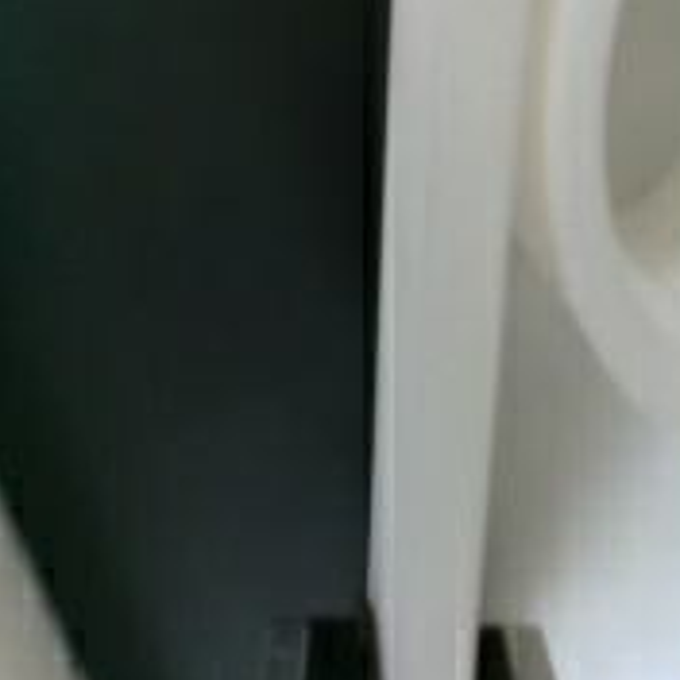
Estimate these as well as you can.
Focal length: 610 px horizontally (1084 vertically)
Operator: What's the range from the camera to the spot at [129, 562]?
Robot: About 12.3 centimetres
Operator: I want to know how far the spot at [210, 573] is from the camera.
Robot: About 12.2 centimetres
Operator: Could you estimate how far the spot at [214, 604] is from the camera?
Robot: About 12.3 centimetres
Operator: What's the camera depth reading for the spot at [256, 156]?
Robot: About 11.2 centimetres
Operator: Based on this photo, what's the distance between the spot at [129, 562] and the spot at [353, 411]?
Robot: About 4.8 centimetres
